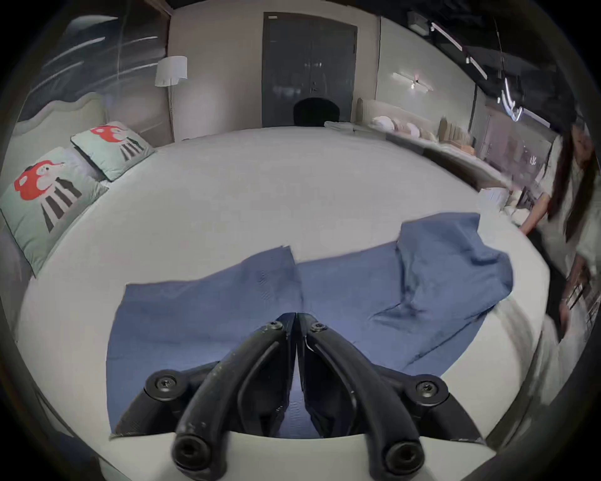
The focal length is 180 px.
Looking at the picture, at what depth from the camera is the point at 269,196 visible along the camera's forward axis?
0.277 m

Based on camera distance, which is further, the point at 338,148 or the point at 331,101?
the point at 331,101

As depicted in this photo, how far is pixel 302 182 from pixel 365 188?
122mm

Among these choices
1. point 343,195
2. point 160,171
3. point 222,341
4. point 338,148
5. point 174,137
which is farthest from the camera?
point 174,137

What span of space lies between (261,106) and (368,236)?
274.0 cm

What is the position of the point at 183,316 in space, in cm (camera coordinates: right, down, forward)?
(-10.2, 6.6, 12.4)

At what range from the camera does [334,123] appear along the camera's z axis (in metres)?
1.025

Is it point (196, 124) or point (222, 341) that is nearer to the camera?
point (222, 341)

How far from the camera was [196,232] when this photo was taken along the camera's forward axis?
206 mm

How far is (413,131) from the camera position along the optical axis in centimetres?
219.1

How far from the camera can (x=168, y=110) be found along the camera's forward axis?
1582mm

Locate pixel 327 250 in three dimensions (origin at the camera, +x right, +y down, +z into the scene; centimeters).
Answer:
(2.9, 1.1, 19.3)

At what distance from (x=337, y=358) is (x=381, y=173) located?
0.449 m

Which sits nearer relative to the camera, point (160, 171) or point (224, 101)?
point (160, 171)

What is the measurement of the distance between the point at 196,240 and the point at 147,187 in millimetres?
321

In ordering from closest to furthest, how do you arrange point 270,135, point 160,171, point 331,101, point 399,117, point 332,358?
point 332,358, point 160,171, point 270,135, point 331,101, point 399,117

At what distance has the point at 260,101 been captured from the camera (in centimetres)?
200.7

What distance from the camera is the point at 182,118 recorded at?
1.765 m

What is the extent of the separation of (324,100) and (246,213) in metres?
2.020

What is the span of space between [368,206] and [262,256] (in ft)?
0.613

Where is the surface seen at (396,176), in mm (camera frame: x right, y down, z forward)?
(248, -165, 403)

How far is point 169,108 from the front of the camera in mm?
1584

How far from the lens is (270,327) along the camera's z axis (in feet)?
0.272
